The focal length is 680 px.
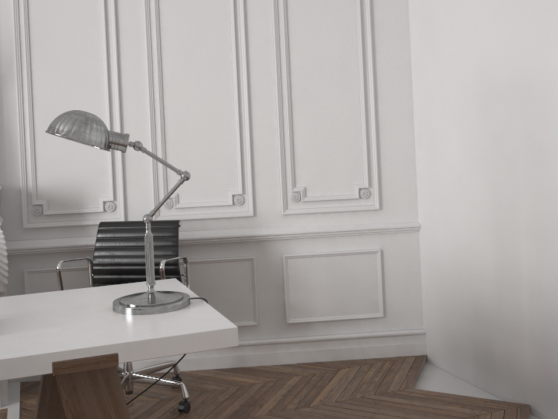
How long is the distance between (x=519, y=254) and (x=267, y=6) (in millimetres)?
1982

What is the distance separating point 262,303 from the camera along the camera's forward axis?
4117 millimetres

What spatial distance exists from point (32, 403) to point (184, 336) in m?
2.03

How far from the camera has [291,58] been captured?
13.2 feet

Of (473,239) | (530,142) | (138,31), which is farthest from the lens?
(138,31)

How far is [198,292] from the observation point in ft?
13.4

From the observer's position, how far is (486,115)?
346cm

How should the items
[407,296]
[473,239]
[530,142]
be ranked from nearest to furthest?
[530,142] → [473,239] → [407,296]

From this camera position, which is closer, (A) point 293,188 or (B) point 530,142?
(B) point 530,142

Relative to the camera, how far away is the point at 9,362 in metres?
1.87

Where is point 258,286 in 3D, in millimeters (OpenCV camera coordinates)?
(-125, 457, 4106)

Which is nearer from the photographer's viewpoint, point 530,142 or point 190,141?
point 530,142

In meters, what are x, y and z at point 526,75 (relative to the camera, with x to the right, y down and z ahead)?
(1.16, -0.63, 3.17)

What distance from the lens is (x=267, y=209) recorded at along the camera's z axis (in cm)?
407

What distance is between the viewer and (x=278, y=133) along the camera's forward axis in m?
4.03

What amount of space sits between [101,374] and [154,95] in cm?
225

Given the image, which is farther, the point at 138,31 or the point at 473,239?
the point at 138,31

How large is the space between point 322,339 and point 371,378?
0.42 metres

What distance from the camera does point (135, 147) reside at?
2.36m

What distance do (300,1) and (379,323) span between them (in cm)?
199

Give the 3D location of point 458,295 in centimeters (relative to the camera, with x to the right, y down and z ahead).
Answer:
(99, 47, 384)

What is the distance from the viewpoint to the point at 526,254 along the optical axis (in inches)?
129

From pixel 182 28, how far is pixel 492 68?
5.80 feet
